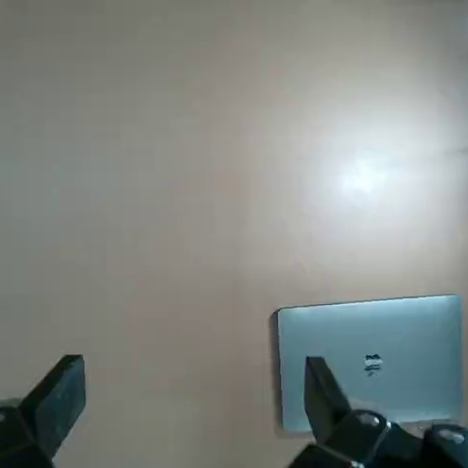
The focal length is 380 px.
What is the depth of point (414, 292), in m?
0.61
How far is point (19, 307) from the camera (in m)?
0.60
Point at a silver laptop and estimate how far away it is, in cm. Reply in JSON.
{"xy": [392, 351], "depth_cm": 61.0}
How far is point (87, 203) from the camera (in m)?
0.59
